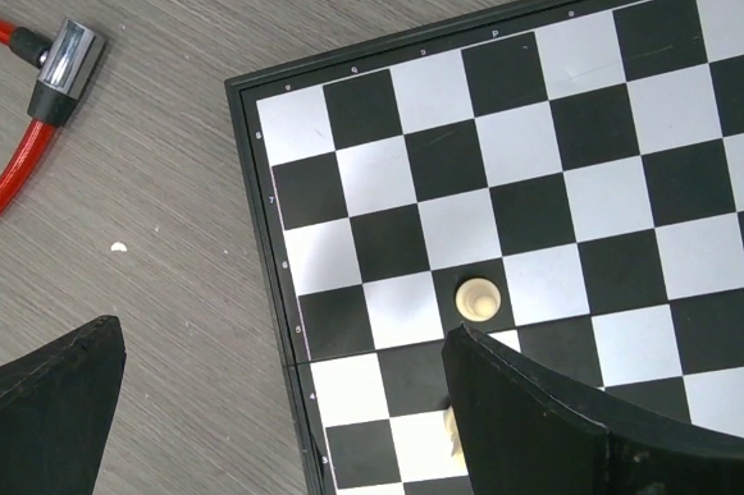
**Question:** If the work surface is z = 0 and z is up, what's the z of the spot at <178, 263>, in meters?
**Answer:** 0.000

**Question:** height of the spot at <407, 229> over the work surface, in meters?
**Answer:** 0.021

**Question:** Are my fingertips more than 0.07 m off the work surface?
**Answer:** Yes.

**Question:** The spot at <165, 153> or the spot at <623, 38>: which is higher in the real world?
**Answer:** spot at <623, 38>

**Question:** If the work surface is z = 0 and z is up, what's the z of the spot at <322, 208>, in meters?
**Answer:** 0.021

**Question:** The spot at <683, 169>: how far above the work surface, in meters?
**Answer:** 0.022

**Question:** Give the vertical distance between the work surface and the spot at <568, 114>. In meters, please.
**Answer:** 0.022

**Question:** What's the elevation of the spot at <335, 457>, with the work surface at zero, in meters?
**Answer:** 0.021

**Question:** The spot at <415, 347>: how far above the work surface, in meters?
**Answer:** 0.021

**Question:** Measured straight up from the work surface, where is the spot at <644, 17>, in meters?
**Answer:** 0.021

